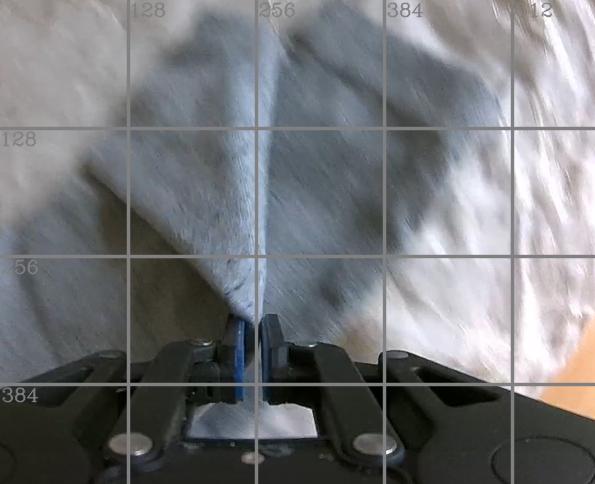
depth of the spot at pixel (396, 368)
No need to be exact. 9 centimeters
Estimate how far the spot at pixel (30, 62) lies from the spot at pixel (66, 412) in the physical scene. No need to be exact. 27 centimeters
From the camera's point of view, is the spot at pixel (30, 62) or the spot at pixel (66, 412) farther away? the spot at pixel (30, 62)
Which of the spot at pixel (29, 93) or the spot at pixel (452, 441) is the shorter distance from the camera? the spot at pixel (452, 441)
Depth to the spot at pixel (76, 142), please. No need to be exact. 21 centimeters
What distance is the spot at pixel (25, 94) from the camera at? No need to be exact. 22 centimeters
